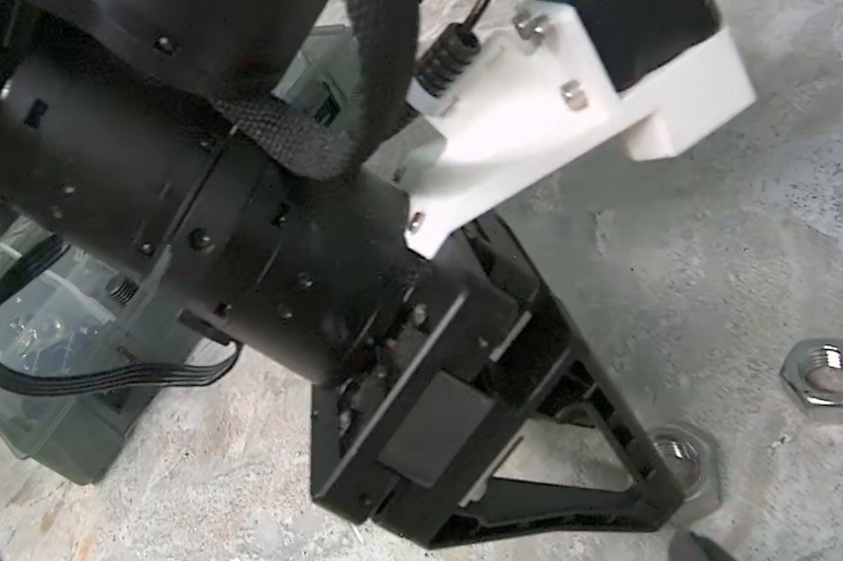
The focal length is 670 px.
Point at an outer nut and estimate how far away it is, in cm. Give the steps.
Location: (833, 371)
Opposite edges: (833, 338), (833, 422)
Size in pixels = 422 − 338 = 84 px
Physical size ≈ 2.4 cm
Depth = focal length × physical size ÷ size in pixels = 670 × 2.4 ÷ 84 = 19.1 cm
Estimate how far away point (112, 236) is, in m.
0.16
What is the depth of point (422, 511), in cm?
16.0
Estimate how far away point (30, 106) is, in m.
0.15
